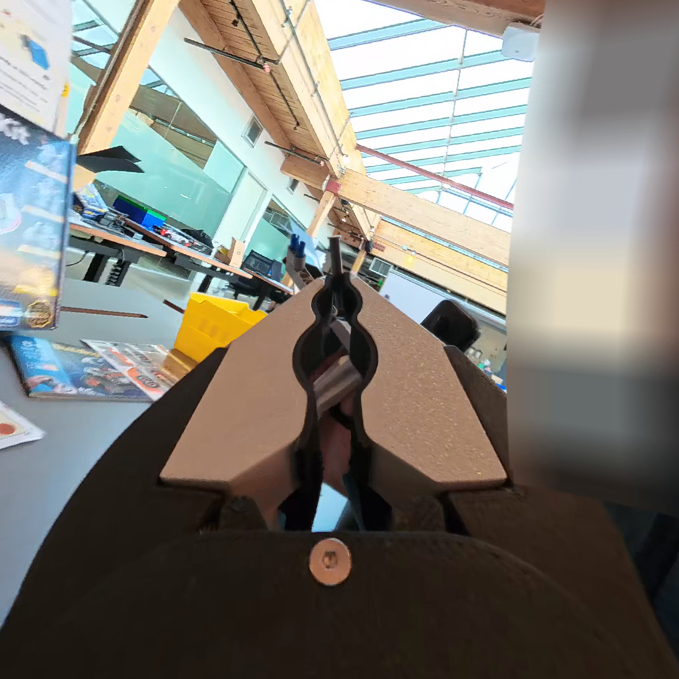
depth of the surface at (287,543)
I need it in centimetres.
about 5.5 centimetres

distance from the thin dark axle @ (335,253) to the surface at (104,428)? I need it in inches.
about 12.3 inches

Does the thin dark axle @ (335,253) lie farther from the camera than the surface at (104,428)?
no

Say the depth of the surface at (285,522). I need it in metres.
about 0.259 metres

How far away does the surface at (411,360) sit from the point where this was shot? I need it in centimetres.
about 9.1 centimetres

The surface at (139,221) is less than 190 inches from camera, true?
yes

